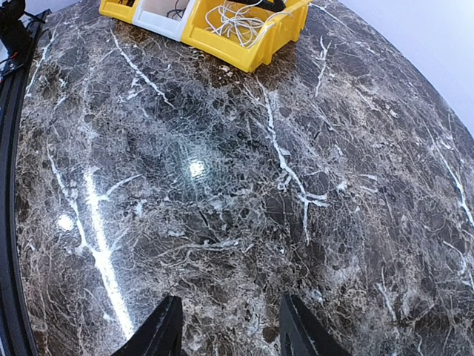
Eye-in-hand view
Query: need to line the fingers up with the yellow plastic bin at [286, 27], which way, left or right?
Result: right
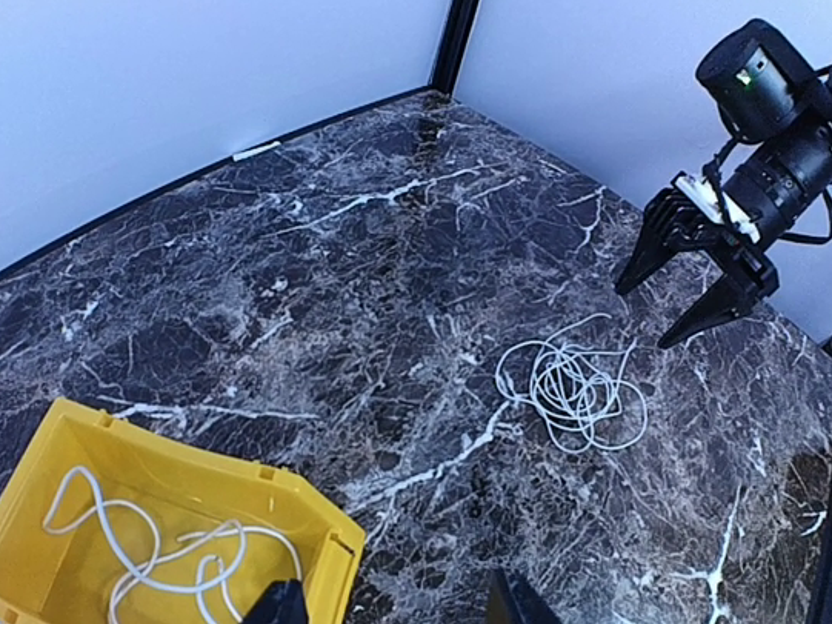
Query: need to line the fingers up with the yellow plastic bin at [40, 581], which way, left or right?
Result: left
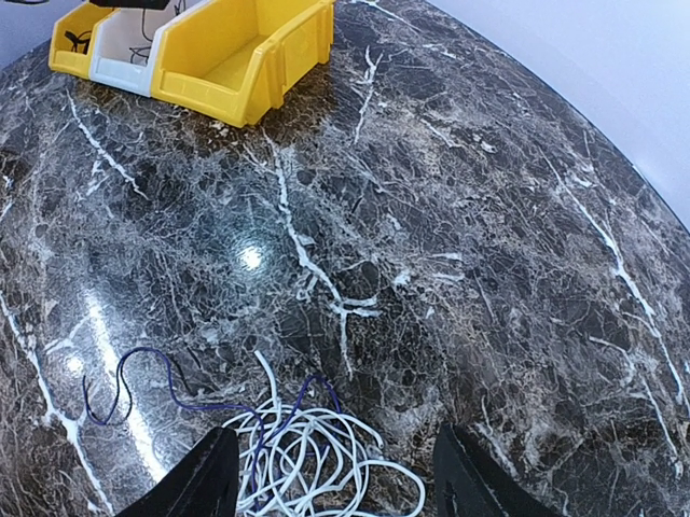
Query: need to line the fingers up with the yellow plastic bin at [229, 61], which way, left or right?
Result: left
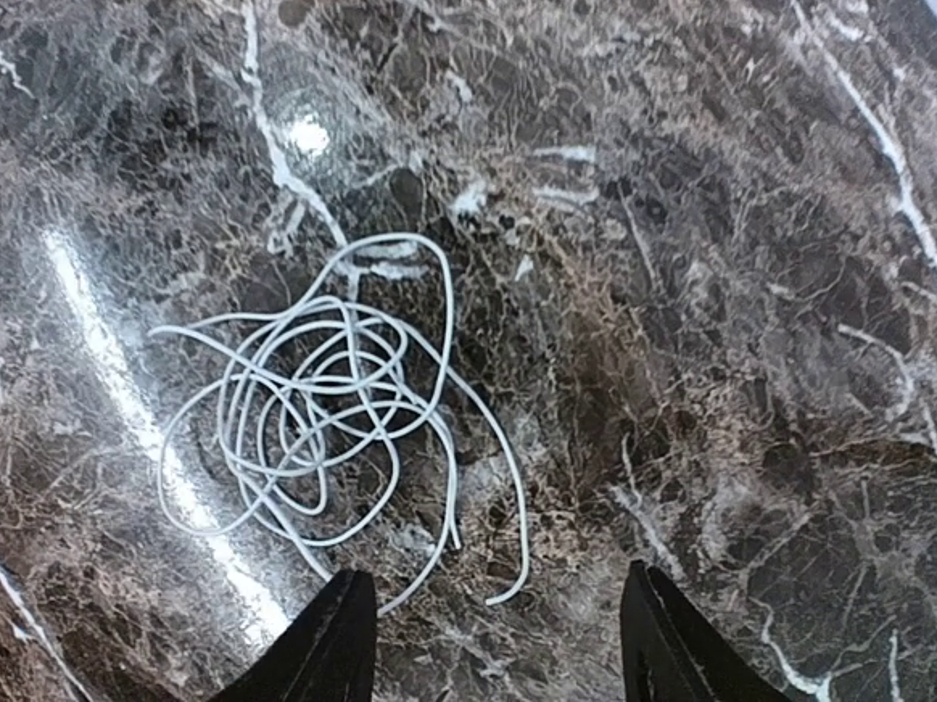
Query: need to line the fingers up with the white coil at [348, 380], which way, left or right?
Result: left
